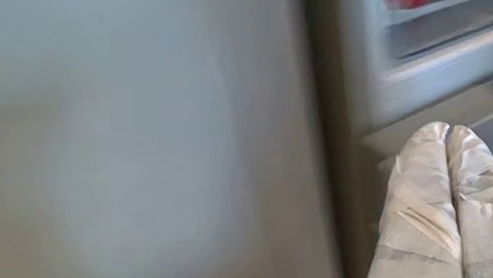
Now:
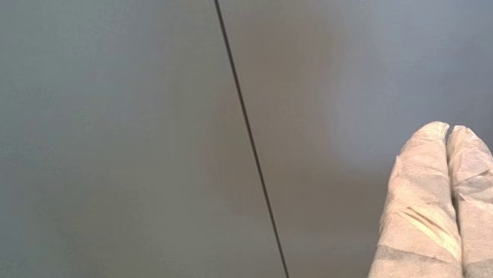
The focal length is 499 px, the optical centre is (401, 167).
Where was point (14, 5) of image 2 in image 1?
out of view
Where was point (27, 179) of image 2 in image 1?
out of view
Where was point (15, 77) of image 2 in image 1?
out of view
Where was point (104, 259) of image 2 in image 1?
out of view
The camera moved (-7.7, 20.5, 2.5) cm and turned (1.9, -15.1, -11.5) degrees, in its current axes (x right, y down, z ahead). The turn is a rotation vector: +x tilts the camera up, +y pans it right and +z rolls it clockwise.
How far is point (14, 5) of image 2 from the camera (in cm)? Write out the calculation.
Match in image 1: out of view, so can't triangulate
Depth by eye ≈ 54.4 cm
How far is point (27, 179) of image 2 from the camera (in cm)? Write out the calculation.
Match in image 1: out of view, so can't triangulate
Depth by eye ≈ 70.5 cm
